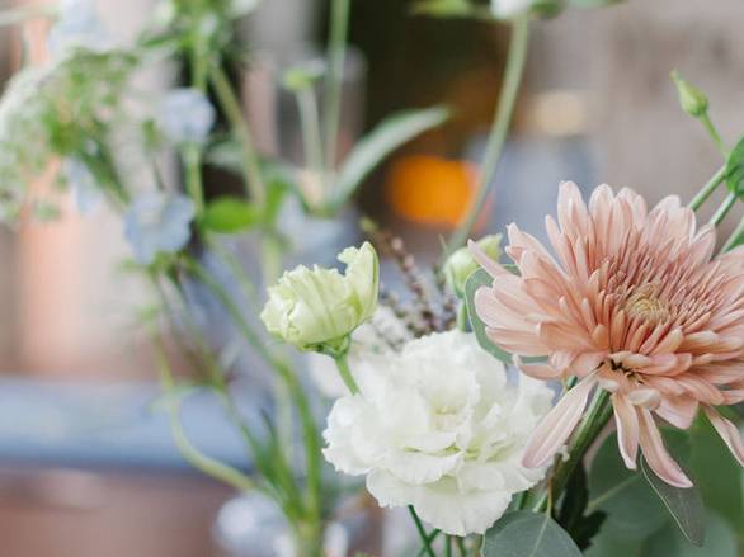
the green flower bud at 324,302 depth from viewpoint	60.5 cm
nearer the camera, the pink chrysanthemum flower at 637,322 or the spot at 61,43	The pink chrysanthemum flower at 637,322
the white lisianthus flower at 441,433 z-depth	60.0 cm
line length the pink chrysanthemum flower at 637,322 to the white lisianthus flower at 441,433	6.3 cm
estimated depth of the spot at 621,278	59.2 cm
camera-to-spot at 702,345 distance	58.7 cm
